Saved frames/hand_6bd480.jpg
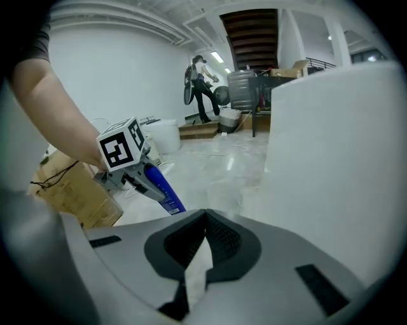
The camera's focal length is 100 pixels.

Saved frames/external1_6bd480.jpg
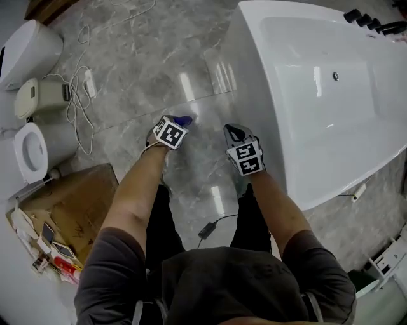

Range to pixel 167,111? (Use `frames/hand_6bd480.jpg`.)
1.87m.
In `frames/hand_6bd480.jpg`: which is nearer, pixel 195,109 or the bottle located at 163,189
The bottle located at 163,189.
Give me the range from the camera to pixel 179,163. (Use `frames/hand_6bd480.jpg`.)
1.12m.
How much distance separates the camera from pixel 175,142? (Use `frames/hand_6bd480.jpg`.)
1.41m.
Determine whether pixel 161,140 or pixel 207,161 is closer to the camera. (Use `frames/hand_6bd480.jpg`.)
Pixel 207,161.
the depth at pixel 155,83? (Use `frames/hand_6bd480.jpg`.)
1.43m.
